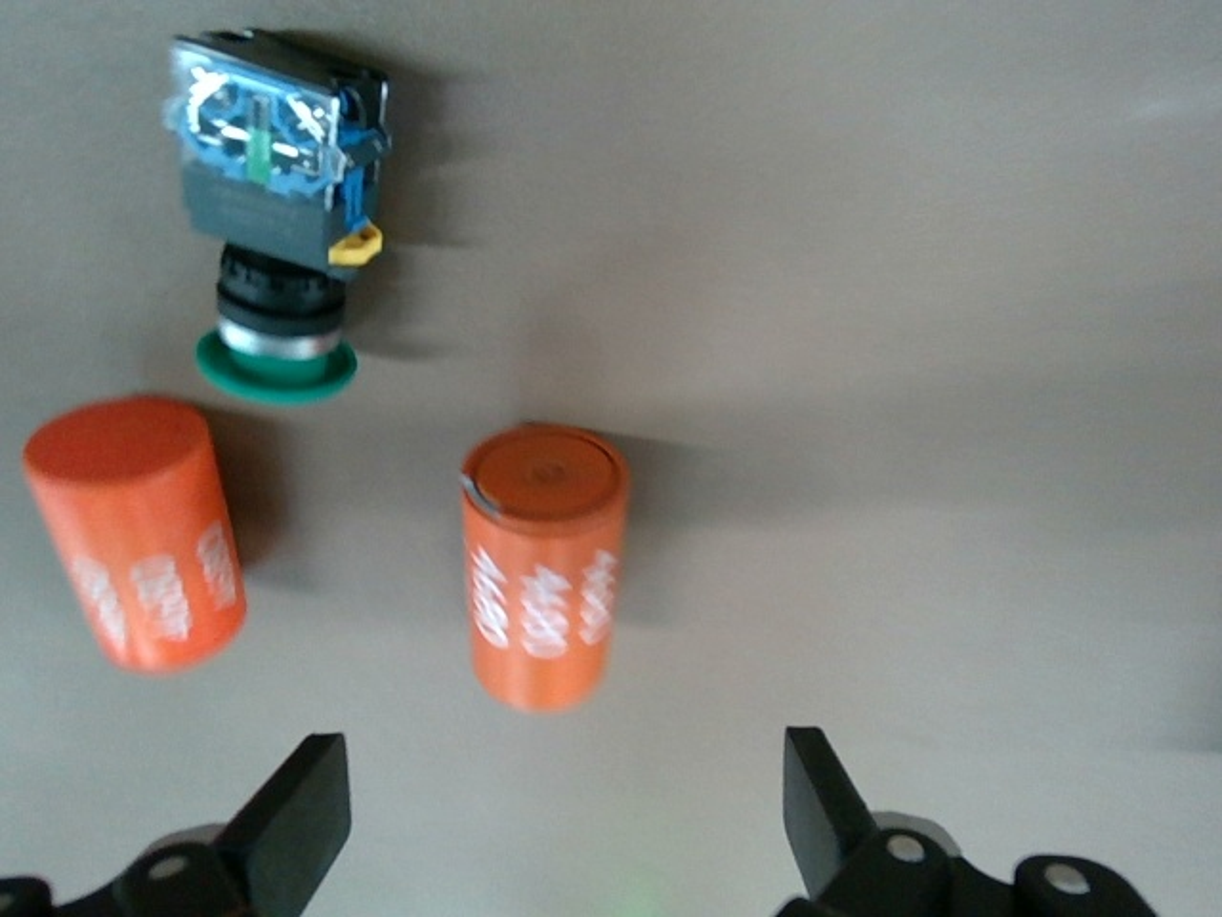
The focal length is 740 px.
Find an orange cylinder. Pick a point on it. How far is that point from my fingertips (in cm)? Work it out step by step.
Where the fingertips would meet: at (570, 746), depth ≈ 16.4 cm
Orange cylinder: at (121, 472), depth ≈ 20.3 cm
Ahead = object depth - fingertip depth = 20.3 - 16.4 = 3.9 cm
Right of the fingertips ≈ -12.7 cm
Down from the fingertips ≈ -6.1 cm
Distance = sqrt(ahead^2 + right^2 + down^2) = sqrt(3.9^2 + (-12.7)^2 + (-6.1)^2) = 14.6 cm
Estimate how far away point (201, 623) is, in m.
0.239
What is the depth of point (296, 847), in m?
0.125
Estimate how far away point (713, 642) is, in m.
0.264
